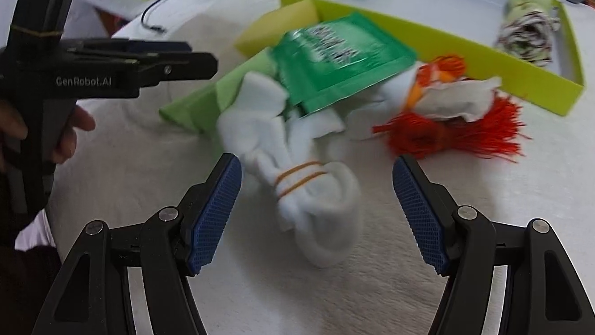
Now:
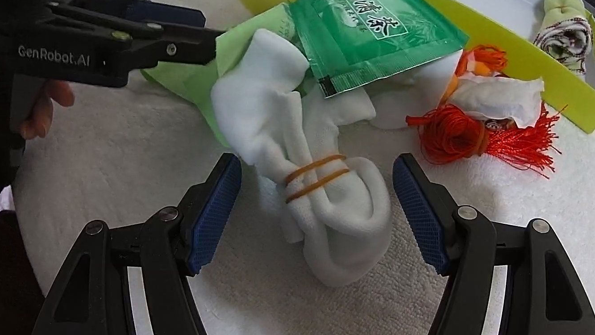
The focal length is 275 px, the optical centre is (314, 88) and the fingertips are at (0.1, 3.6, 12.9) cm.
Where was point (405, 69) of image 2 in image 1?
[364, 88]
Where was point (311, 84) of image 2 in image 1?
[291, 109]
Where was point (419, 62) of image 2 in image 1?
[375, 81]
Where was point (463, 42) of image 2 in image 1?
[415, 58]
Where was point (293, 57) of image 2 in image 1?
[276, 90]
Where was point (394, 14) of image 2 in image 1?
[354, 45]
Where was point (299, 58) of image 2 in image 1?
[281, 90]
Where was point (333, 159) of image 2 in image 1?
[310, 164]
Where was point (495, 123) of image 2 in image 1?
[455, 121]
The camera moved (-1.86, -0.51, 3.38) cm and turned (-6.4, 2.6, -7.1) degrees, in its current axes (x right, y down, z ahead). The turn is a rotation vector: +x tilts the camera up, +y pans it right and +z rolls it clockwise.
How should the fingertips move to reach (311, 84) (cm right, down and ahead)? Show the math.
Match in image 1: (291, 109)
Lens distortion: small
Without the rotation = (291, 109) rotated by (6.4, -2.6, 7.1) degrees = (278, 75)
Shift in x = 278 - 311 = -33 px
Pixels from centre = 278 - 314 = -36 px
Depth = (focal length × move right - pixels from centre × move ahead) / shift = (275 × (-1.86) - (-36) × 3.38) / (-33) = (-511.5 - (-121.68)) / (-33) = -389.82 / (-33) = 11.8 cm
Right of the camera = (x - centre x) × depth / focal length = (311 - 314) × 11.8 / 275 = -0.1 cm
Down from the camera = (y - centre y) × depth / focal length = (84 - 88) × 11.8 / 275 = -0.2 cm
Offset = (right, down, depth) - fingertips = (-0.1, -0.2, 11.8) - (0.1, 3.6, 12.9) = (-0.2, -3.8, -1.1) cm
Between the fingers? no
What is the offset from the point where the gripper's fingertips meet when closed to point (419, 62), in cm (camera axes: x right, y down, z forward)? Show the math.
Match in image 1: (375, 81)
Lens distortion: too large to triangulate
Estimated depth ≈ 11.3 cm
Right of the camera ≈ 4.6 cm
Down from the camera ≈ -1.1 cm
Offset = (right, down, depth) - fingertips = (4.6, -1.1, 11.3) - (0.1, 3.6, 12.9) = (4.5, -4.7, -1.6) cm
Between the fingers? no
